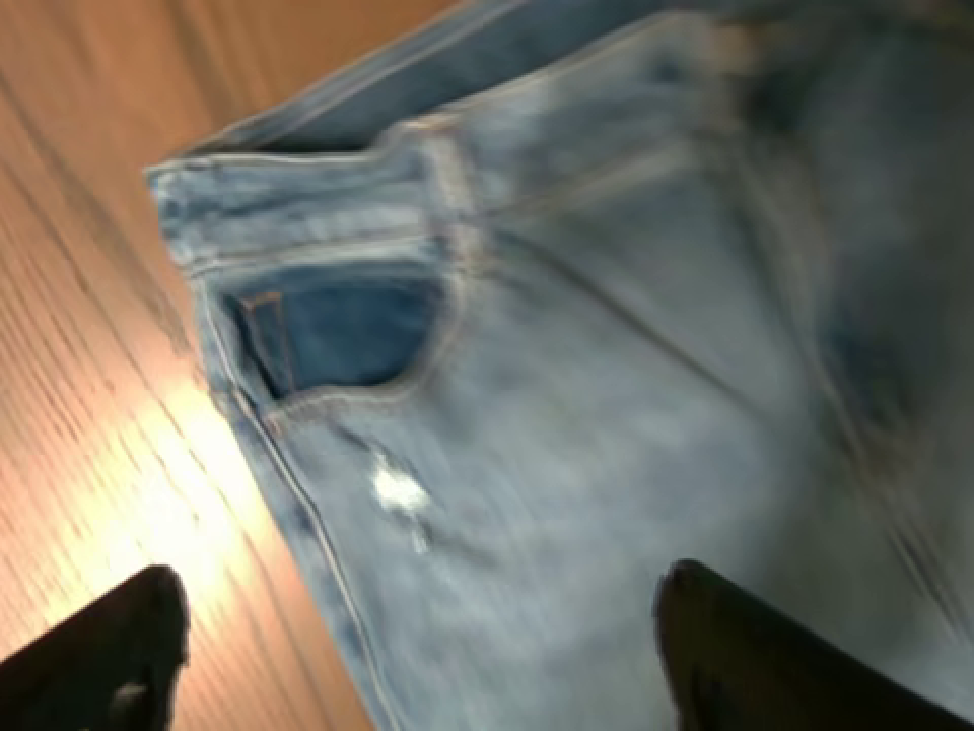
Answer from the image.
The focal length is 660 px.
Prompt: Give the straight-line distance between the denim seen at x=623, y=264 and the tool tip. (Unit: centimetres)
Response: That's about 18.2 cm.

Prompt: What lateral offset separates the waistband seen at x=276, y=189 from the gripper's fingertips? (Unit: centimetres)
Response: For the waistband seen at x=276, y=189: 5.3 cm left.

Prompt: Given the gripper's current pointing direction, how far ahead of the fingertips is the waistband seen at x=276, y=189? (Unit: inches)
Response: The waistband seen at x=276, y=189: 6.8 in.

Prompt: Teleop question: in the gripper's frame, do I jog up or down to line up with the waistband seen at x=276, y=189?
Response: Go up.

